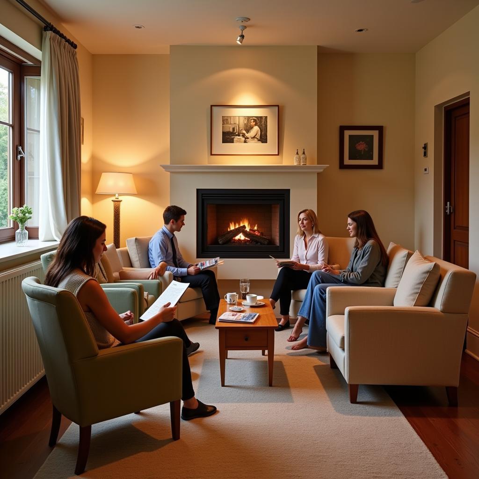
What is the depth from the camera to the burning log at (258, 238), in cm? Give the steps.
Edge pixels: (243, 231), (270, 244)
Actual size across the line of sight ≈ 33.5 cm
Size in the image = sqrt((270 - 243)^2 + (244 - 231)^2) = 30 px
Focal length ≈ 510 px
Depth = focal length * actual size / size in the image = 510 * 33.5 / 30 = 569.5 cm
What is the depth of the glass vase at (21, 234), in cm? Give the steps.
Edge pixels: (19, 225), (20, 246)
Actual size across the line of sight ≈ 15.2 cm
Size in the image = sqrt((20 - 19)^2 + (246 - 225)^2) = 21 px
Depth = focal length * actual size / size in the image = 510 * 15.2 / 21 = 369.1 cm
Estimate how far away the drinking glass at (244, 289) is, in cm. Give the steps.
Edge pixels: (244, 278), (244, 299)
Actual size across the line of sight ≈ 15.7 cm
Size in the image = 299 - 278 = 21 px
Depth = focal length * actual size / size in the image = 510 * 15.7 / 21 = 381.3 cm
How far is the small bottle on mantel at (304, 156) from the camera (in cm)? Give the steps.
Edge pixels: (303, 148), (303, 165)
Actual size across the line of sight ≈ 17.6 cm
Size in the image = 165 - 148 = 17 px
Depth = focal length * actual size / size in the image = 510 * 17.6 / 17 = 528.0 cm
